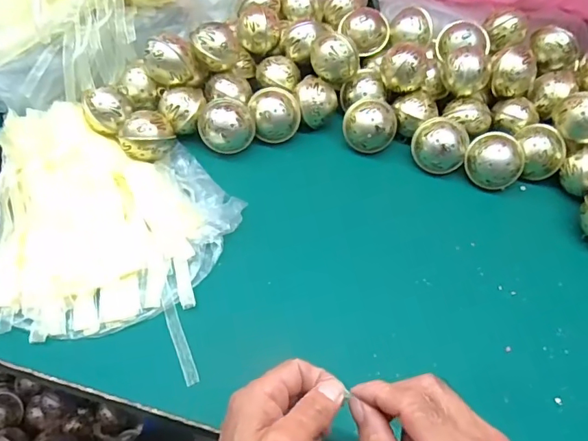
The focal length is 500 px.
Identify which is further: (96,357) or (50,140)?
(50,140)

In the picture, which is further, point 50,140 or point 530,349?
point 50,140

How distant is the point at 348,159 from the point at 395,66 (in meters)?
0.129

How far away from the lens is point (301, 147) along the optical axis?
24.34 inches

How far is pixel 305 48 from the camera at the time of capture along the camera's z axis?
653 mm

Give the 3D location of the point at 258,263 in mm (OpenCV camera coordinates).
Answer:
(-36, 44, 502)

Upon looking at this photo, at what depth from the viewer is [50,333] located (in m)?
0.434

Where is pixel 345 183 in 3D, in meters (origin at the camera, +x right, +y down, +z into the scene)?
(0.060, -0.043, 0.574)

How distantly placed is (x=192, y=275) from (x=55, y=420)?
544 mm

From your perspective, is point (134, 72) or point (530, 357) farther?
point (134, 72)

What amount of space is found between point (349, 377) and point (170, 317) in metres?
0.171

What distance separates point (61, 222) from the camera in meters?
0.494

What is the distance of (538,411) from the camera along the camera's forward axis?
42.5cm

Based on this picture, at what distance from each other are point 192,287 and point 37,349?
14.1 cm

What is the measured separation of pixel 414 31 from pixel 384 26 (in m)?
0.045

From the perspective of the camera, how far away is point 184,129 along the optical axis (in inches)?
23.47

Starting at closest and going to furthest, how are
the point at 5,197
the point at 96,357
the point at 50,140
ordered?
the point at 96,357
the point at 5,197
the point at 50,140

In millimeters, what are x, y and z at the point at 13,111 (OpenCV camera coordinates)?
(-337, -131, 596)

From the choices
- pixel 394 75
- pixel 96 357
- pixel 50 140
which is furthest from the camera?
pixel 394 75

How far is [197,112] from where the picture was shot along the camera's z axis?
593 millimetres

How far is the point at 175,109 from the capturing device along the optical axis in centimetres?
58.5

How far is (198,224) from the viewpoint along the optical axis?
1.662 ft

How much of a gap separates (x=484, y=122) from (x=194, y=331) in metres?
0.425
